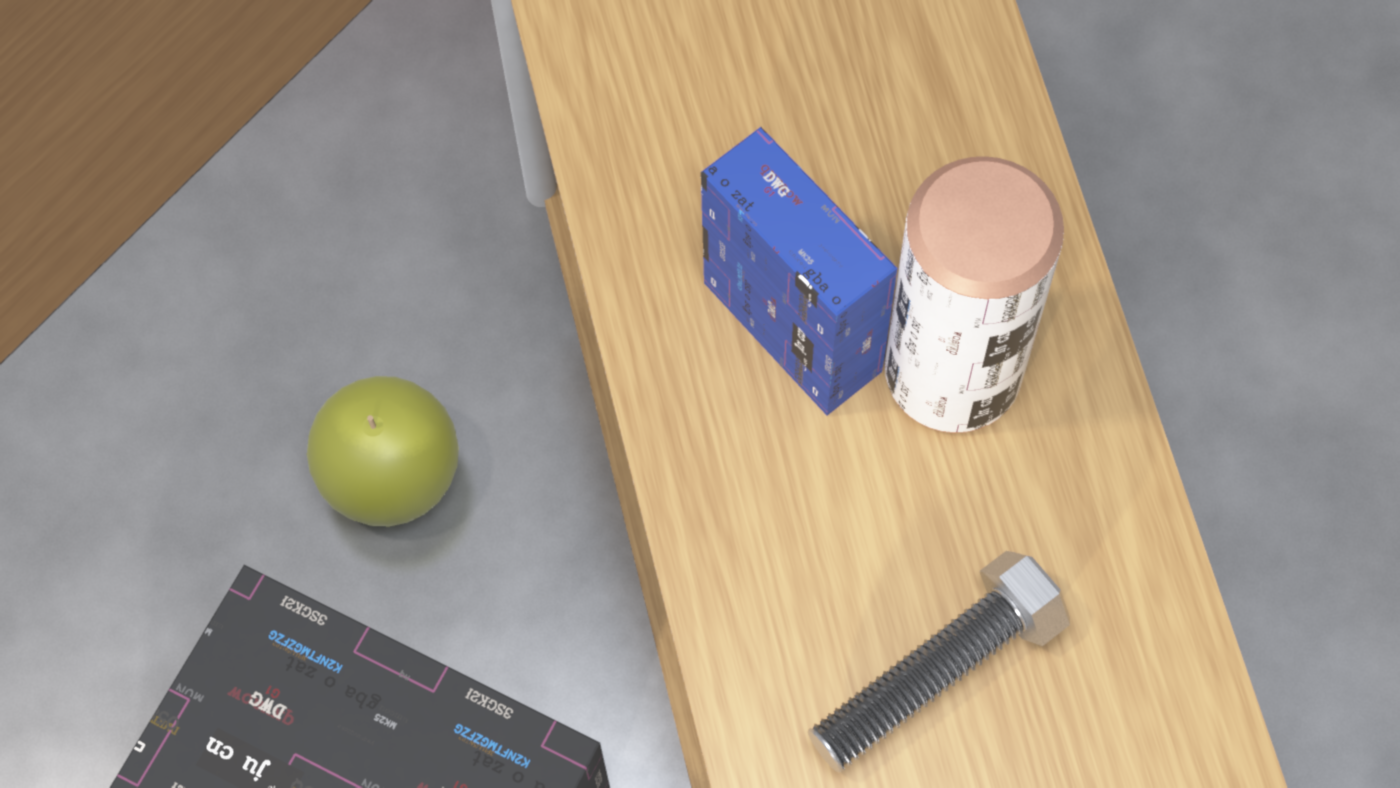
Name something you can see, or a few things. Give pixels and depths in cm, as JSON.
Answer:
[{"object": "can", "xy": [970, 291], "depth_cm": 79.6}]

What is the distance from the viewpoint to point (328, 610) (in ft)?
3.286

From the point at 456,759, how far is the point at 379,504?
0.144 meters

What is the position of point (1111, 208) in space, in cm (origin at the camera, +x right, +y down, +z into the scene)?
(20.2, -9.1, 117.2)

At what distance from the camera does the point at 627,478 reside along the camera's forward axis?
3.659 ft

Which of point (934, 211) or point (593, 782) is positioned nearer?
point (934, 211)

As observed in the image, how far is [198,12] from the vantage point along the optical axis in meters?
2.198

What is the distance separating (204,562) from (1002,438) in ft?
1.317

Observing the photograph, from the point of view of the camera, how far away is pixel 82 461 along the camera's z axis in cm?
113.0

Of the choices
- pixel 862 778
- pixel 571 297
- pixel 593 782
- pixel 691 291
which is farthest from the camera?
pixel 571 297

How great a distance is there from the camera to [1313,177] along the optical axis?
117.6 centimetres

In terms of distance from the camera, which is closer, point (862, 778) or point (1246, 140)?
point (862, 778)

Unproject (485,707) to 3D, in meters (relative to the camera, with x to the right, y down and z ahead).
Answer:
(-0.088, 0.129, 0.985)

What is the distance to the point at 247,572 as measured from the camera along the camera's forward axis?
1008 millimetres

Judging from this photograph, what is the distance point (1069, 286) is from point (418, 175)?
381mm

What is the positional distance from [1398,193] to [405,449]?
19.71 inches

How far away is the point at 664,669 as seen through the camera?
108.1 centimetres

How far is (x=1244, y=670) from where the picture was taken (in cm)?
88.1
